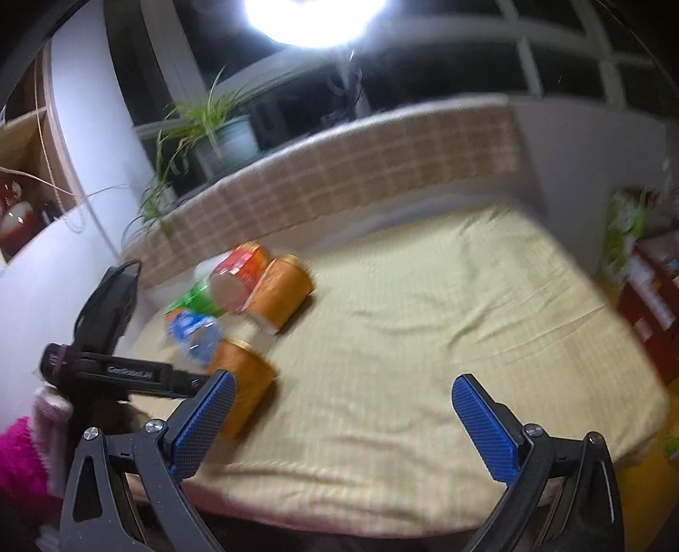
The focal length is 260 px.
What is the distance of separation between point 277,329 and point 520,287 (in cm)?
29.4

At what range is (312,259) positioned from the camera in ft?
1.522

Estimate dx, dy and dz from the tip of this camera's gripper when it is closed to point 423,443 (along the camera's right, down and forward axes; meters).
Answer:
(0.060, 0.074, 0.036)

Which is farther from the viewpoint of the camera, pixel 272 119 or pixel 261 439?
pixel 272 119

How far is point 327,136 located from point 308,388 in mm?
364

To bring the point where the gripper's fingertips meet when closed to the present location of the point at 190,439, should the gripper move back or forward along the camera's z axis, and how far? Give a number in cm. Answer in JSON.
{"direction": "back", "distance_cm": 6.3}

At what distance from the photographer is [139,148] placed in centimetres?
59.0

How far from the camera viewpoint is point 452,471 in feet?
0.454

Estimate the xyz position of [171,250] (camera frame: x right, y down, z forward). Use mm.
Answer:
(-390, -103, 502)

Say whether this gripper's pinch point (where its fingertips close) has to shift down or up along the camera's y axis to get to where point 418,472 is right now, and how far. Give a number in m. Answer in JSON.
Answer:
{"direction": "down", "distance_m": 0.089}

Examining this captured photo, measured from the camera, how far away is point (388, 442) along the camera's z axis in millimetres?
177

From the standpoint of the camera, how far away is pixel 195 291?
404mm

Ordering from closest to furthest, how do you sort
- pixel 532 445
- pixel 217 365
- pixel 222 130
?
pixel 532 445 → pixel 217 365 → pixel 222 130

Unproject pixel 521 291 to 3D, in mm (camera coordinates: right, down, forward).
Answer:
(195, -4, 234)

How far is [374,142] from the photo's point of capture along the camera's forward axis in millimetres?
357

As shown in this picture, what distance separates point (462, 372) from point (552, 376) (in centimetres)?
8.3

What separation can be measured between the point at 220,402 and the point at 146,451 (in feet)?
0.145

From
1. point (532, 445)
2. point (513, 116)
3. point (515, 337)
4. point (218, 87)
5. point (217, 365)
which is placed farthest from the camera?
point (218, 87)

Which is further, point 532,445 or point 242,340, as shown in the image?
point 242,340

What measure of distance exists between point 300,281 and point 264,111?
3.577 feet

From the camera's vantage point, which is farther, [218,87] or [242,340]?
[218,87]

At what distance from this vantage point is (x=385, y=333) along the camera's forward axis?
0.883ft

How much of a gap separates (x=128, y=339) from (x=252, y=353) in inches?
22.67

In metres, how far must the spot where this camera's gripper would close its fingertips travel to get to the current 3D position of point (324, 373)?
0.135

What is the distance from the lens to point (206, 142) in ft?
1.436

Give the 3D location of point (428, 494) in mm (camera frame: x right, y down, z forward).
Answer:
(59, 136, 132)

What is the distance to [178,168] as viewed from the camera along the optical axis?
920 mm
